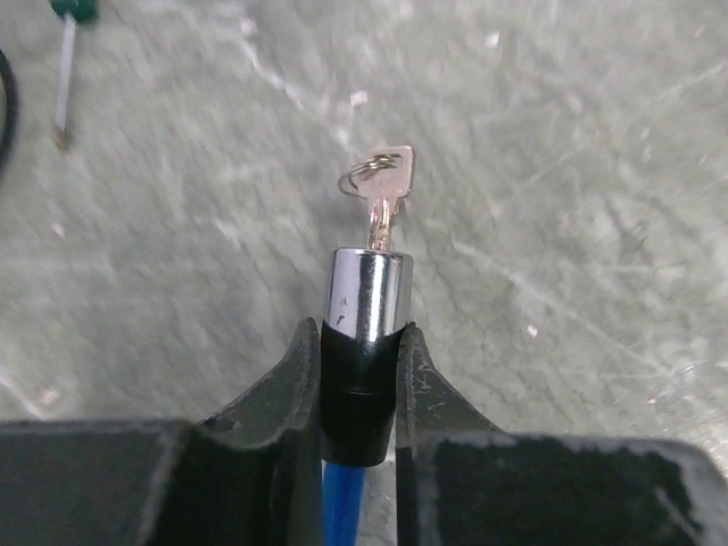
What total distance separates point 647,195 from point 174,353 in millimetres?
205

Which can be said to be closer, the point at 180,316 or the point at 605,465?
the point at 605,465

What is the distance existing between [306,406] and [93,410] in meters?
0.166

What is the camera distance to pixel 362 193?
0.514 ft

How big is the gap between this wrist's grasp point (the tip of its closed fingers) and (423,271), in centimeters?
5.8

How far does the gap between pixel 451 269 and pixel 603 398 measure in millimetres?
75

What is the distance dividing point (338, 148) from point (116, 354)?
131mm

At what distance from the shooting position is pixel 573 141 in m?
0.202

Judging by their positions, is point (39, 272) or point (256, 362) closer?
point (256, 362)

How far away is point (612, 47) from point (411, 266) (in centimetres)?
15.5

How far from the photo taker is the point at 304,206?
218mm

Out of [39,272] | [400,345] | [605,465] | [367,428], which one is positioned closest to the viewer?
[605,465]

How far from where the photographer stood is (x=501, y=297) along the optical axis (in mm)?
191

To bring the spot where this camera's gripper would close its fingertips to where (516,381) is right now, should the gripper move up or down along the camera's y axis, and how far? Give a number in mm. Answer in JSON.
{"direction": "down", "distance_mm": 23}

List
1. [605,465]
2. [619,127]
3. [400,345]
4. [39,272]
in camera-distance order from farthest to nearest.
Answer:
[39,272] → [619,127] → [400,345] → [605,465]

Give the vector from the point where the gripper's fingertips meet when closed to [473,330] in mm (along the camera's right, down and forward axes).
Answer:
(41, 4, 40)

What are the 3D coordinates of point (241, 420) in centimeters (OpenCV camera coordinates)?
(-1.9, 2.3, 7.9)

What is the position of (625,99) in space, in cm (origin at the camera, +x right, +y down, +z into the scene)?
(11.2, -7.4, 20.3)

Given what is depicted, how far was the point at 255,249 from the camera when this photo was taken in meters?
0.217

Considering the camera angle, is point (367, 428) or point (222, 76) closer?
point (367, 428)

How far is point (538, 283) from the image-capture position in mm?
190

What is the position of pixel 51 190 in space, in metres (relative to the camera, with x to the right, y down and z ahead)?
(-0.151, -0.040, 0.246)

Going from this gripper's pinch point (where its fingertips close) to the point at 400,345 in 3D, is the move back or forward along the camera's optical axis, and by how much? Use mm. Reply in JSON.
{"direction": "back", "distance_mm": 19}

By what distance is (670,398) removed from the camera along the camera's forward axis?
17.0cm

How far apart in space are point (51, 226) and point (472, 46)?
0.215 meters

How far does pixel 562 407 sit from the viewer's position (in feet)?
0.578

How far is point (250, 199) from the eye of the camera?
224 mm
